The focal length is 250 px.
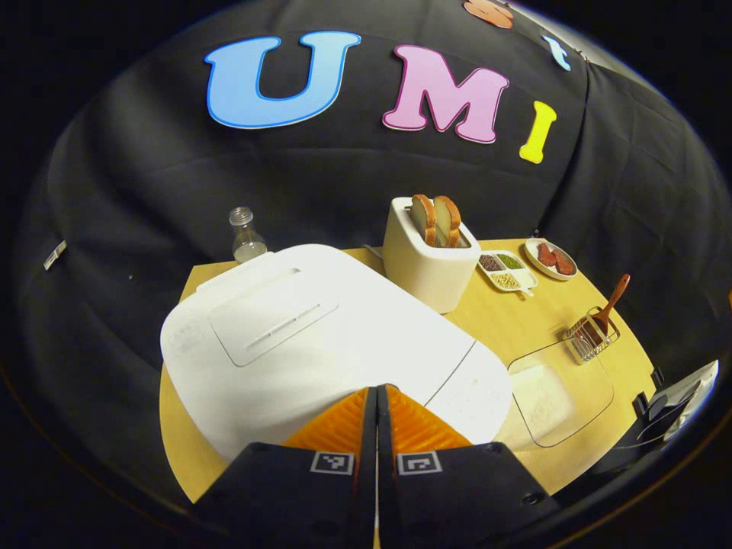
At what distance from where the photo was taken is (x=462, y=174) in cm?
59.7

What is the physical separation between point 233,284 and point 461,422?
239 millimetres

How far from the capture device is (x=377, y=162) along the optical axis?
1.681 feet

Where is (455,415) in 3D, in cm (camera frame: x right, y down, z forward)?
(5.9, 10.7, 13.0)

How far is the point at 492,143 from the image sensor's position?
0.538 meters

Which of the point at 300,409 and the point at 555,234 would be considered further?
the point at 555,234

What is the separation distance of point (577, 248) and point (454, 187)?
726 millimetres

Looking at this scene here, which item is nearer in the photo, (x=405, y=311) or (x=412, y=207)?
(x=405, y=311)

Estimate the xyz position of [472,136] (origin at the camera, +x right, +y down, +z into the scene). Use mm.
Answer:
(278, -420, 504)

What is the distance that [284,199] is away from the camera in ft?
1.710

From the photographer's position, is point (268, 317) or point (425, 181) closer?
point (268, 317)

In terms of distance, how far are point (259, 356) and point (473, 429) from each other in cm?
16.5

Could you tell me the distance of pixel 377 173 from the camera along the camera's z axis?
53.3 cm

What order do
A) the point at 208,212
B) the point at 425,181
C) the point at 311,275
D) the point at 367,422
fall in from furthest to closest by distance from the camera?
the point at 425,181, the point at 208,212, the point at 311,275, the point at 367,422

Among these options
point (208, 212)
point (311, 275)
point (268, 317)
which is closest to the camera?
point (268, 317)

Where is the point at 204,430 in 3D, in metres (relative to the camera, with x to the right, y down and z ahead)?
(-0.113, 0.120, 0.105)

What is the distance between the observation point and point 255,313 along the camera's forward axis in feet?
0.636

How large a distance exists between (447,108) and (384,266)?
1.542 ft

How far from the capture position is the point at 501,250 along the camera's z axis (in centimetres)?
64.0

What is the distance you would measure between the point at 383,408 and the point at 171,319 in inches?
8.21

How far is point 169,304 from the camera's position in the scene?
0.597 m

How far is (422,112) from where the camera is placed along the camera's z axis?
1.432 ft

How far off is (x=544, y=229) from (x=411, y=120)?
0.877 meters
